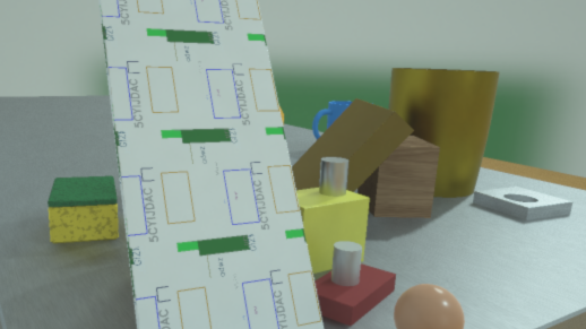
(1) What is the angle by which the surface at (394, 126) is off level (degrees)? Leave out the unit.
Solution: 90
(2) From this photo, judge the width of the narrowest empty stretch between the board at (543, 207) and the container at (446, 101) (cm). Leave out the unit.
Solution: 2.3
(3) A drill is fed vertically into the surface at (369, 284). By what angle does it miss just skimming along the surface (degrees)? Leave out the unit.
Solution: 89
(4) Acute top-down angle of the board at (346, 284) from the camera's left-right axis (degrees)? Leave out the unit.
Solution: 57
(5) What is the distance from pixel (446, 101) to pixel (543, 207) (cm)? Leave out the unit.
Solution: 16.5
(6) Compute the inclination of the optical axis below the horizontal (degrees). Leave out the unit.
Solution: 12
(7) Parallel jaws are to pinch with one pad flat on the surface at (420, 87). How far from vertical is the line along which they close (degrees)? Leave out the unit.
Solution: 89
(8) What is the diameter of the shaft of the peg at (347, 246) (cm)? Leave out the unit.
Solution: 2.0
